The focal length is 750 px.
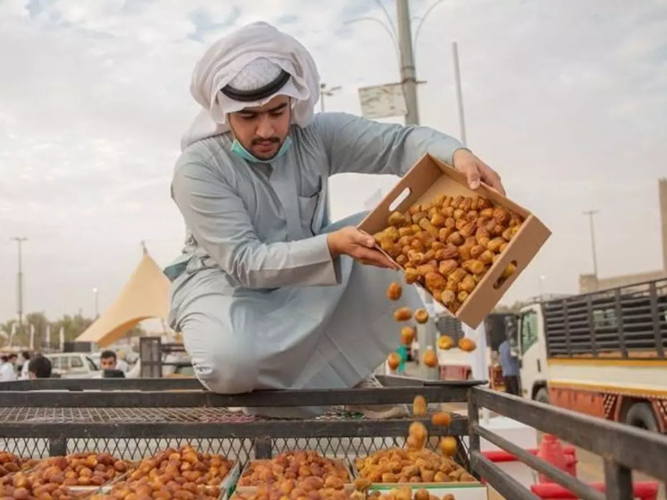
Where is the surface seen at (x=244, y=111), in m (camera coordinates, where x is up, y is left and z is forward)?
(0.48, 0.30, 2.58)

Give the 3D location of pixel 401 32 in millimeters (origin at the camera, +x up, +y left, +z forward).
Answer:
(2935, -911, 10071)

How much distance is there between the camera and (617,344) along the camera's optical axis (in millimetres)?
9365

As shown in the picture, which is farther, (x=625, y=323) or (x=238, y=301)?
(x=625, y=323)

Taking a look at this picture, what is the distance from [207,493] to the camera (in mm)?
2024

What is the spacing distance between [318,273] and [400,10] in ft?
28.1

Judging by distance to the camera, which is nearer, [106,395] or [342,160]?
[106,395]

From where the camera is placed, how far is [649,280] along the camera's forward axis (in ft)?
28.5

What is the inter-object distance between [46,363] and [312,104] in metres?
5.85

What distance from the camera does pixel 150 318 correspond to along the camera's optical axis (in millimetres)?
13391

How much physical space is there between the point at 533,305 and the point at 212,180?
10481 millimetres

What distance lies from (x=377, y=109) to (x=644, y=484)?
19.1ft

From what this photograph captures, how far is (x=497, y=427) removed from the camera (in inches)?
170

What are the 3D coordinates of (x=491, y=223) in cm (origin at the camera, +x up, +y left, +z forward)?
(8, -46, 219)

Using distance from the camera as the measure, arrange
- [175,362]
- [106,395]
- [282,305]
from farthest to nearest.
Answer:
[175,362]
[282,305]
[106,395]

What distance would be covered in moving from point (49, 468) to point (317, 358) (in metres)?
1.07

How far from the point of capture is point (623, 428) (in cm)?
110

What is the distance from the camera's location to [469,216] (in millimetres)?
2247

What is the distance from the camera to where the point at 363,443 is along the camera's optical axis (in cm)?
260

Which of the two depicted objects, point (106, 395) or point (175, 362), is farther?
point (175, 362)

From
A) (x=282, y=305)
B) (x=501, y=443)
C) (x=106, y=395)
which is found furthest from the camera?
(x=282, y=305)

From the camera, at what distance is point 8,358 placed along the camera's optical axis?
59.9 feet

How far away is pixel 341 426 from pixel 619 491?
53.2 inches
